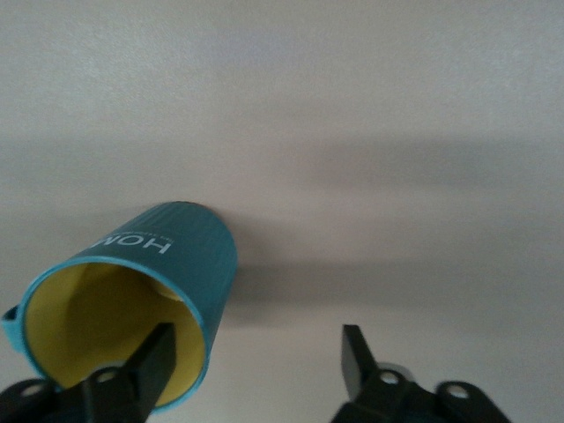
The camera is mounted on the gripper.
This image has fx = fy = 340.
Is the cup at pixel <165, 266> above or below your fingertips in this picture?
Above
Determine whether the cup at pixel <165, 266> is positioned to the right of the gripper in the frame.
No
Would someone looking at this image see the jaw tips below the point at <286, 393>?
No
